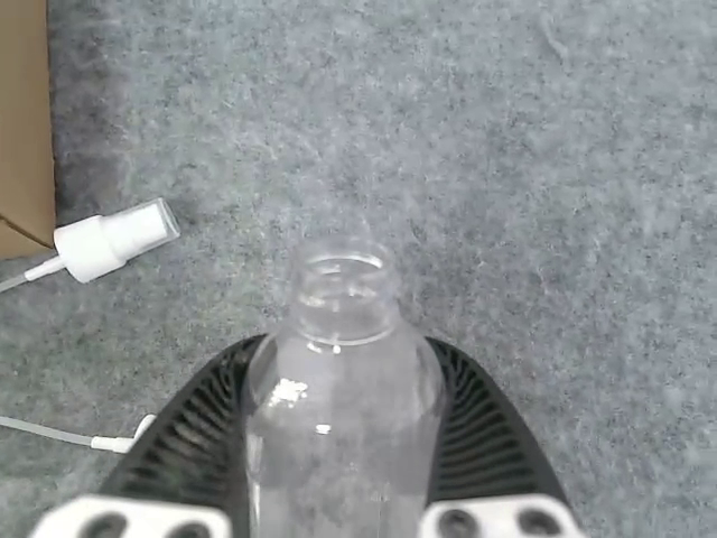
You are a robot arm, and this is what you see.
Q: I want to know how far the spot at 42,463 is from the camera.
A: about 7.6in
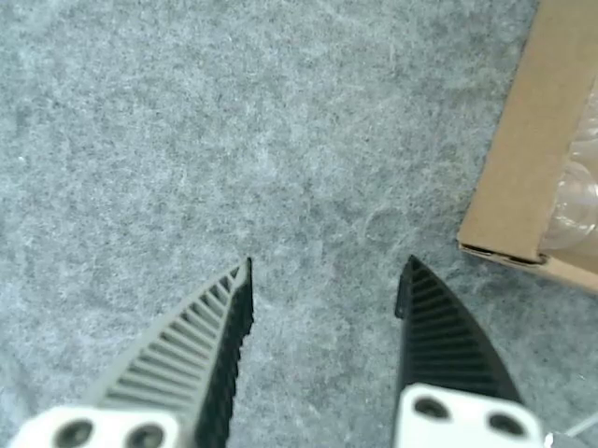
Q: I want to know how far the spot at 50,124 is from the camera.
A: about 6.2in
